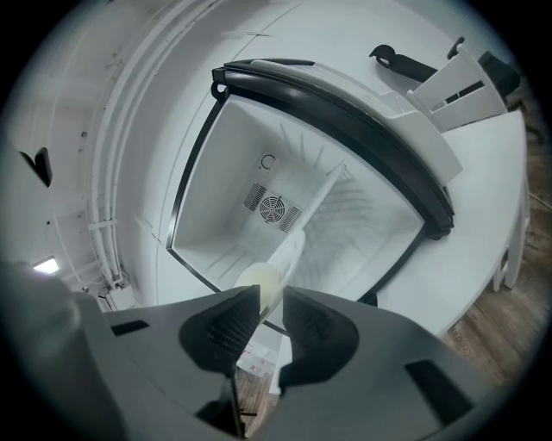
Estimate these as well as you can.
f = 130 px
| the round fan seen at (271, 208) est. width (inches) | 3 |
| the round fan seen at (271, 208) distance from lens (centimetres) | 41 |
